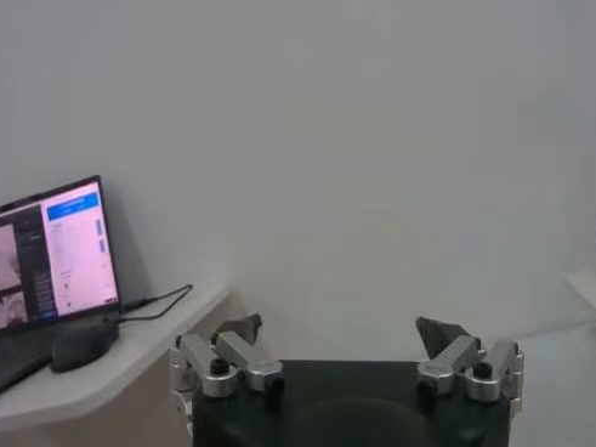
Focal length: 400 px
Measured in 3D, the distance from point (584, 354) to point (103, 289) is 78 cm.
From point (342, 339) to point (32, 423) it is 44 cm.
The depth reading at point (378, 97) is 62 cm.
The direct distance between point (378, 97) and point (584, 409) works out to 49 cm.
